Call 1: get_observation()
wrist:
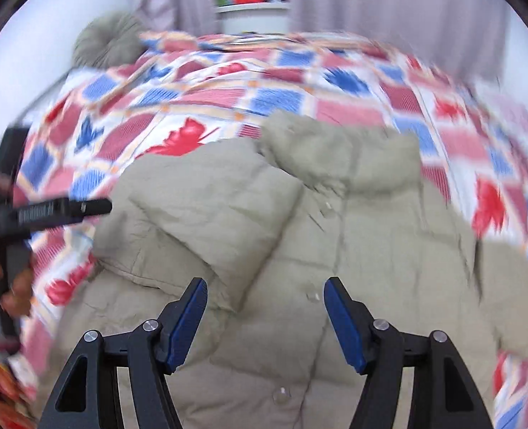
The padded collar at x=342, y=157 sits 10 in from the camera.
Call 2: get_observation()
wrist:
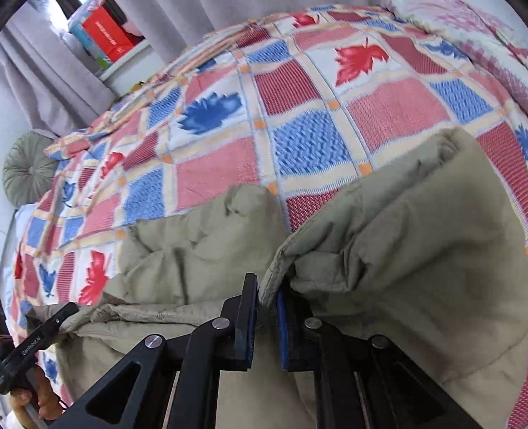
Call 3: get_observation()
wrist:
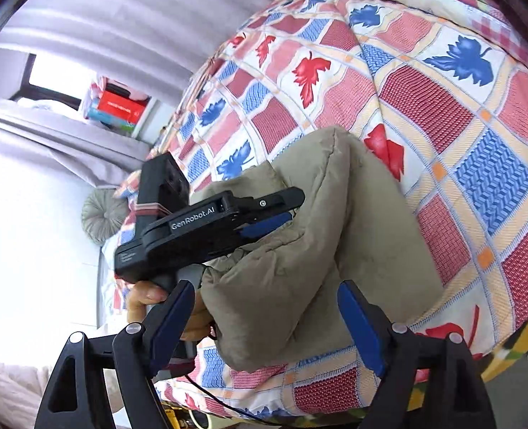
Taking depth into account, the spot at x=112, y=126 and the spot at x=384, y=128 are 65 in apart.
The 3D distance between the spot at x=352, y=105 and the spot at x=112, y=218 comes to 52 in.
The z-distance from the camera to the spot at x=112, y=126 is 48 in.
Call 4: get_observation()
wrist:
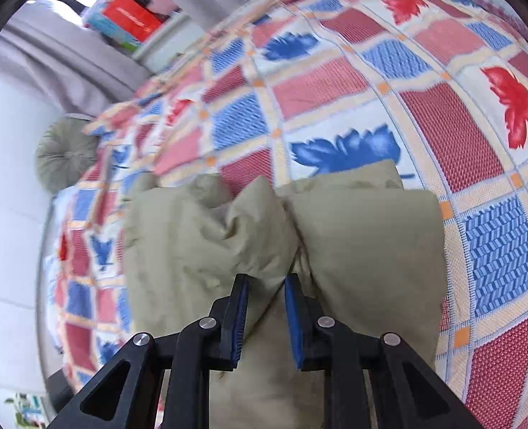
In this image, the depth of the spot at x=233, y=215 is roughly 5 in.
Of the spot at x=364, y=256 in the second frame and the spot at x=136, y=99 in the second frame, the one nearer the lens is the spot at x=364, y=256 in the second frame.
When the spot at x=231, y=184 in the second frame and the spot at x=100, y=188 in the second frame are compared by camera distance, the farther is the spot at x=100, y=188 in the second frame.
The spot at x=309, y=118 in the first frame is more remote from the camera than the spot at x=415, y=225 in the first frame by 3 in.
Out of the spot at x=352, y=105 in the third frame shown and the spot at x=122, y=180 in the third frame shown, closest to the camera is the spot at x=352, y=105 in the third frame shown.
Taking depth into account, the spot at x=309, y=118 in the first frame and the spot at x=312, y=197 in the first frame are 5 in apart.
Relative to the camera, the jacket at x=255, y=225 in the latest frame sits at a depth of 5 in.
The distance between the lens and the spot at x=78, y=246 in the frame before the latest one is 38 in.
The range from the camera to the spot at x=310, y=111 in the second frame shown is 12 in.
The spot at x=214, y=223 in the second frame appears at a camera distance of 9 in.
